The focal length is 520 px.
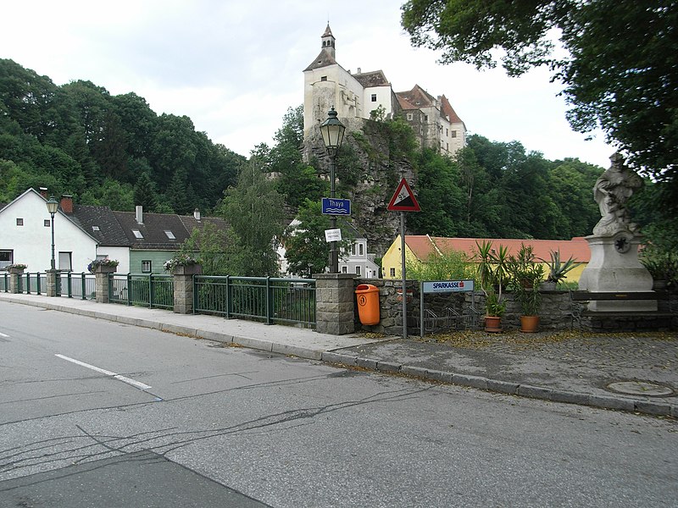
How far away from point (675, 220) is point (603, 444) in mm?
9445

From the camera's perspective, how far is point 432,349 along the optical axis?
9.55 metres

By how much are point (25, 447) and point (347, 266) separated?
7041 centimetres

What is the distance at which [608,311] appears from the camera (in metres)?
11.1

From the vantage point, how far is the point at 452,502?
3602mm

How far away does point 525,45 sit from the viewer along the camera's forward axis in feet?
48.7

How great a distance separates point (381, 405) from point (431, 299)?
5.43 m

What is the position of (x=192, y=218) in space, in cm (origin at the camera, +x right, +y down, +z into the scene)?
(-1785, -440, 6344)

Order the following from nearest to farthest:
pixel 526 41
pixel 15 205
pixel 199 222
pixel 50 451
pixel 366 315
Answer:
pixel 50 451 → pixel 366 315 → pixel 526 41 → pixel 15 205 → pixel 199 222

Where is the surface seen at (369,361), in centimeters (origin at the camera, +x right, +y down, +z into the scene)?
(50, 180, 871)

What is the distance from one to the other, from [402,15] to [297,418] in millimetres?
14459

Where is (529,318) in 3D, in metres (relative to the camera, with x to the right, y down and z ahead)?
(4.15, 1.42, 11.34)

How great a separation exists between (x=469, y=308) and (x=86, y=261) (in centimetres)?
4669

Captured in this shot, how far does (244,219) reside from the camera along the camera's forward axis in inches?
1674

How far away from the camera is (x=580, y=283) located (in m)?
12.1

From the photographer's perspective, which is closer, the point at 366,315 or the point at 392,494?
the point at 392,494

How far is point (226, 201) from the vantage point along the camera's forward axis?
44.3 metres

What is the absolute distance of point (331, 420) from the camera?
559 centimetres

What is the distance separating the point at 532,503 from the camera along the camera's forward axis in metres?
3.61

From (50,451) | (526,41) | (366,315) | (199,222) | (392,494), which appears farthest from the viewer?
(199,222)

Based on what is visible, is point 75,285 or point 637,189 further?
point 75,285

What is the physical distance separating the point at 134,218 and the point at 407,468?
5779 cm

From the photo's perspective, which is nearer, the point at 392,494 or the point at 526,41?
the point at 392,494
